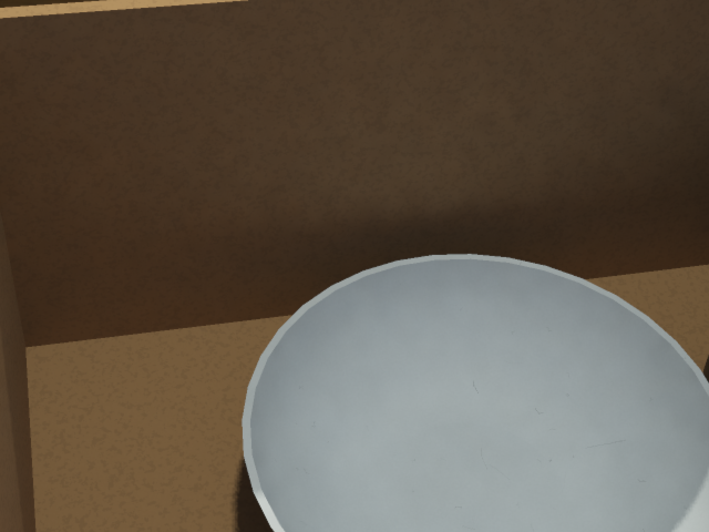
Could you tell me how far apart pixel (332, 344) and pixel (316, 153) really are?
3.1 inches.
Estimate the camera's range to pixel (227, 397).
21.1 inches.
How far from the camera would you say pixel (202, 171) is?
19.7 inches.
